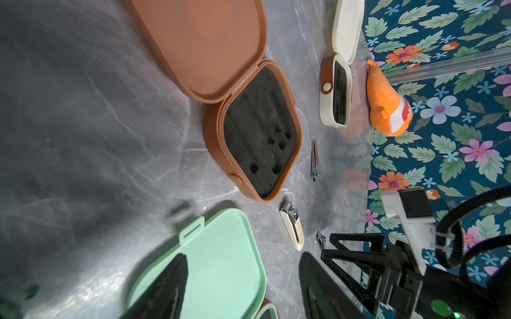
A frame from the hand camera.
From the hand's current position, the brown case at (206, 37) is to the left.
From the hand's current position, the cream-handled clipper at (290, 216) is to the right.
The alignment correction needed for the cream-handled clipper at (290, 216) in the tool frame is 5.4 cm to the right and 7.3 cm down.
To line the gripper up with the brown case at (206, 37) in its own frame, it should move 2.7 cm to the left and 10.3 cm up.
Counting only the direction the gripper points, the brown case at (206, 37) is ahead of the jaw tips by 7.7 cm.
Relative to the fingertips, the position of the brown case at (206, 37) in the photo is higher.
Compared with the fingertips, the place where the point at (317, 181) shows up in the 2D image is higher.
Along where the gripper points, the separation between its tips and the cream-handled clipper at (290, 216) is 10.9 cm.
